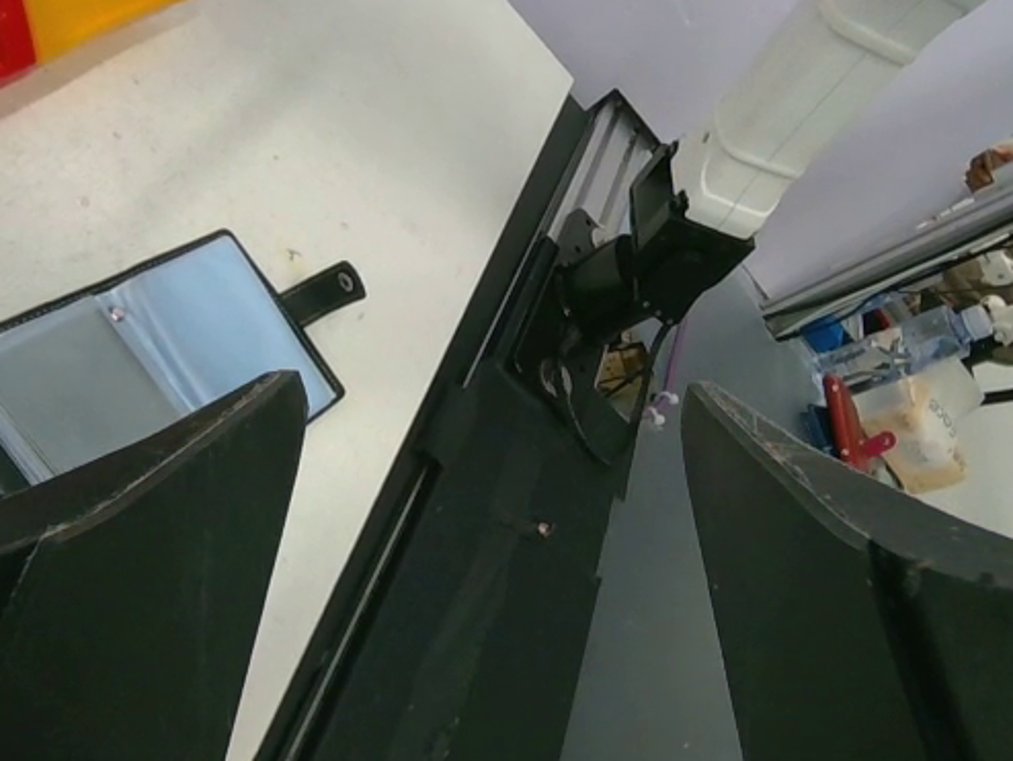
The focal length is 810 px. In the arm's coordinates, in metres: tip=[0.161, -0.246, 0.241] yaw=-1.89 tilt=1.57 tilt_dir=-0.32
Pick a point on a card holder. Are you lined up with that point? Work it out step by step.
Card holder: at (95, 370)
Spot straight below the gripper: (48, 639)
Gap right in the image ≈ -0.021 m (measured parallel to the ground, though from here the point appears right of the landing spot)
Gap up in the image ≈ 0.096 m
Image right, in the arm's axes = (cos(yaw), sin(yaw)) = (cos(-1.89), sin(-1.89)) = (-0.314, -0.949)
Image up, in the arm's axes = (-sin(yaw), cos(yaw)) = (0.949, -0.314)
Move = gap right × image right + gap up × image up = -0.021 × (-0.314, -0.949) + 0.096 × (0.949, -0.314) = (0.098, -0.010) m
Goal = tip + move = (0.161, -0.246) + (0.098, -0.010) = (0.259, -0.256) m
Length of the move = √(0.098² + (-0.010)²) = 0.099 m
Lined up (within 0.02 m)? 0.099 ≥ 0.02, so no
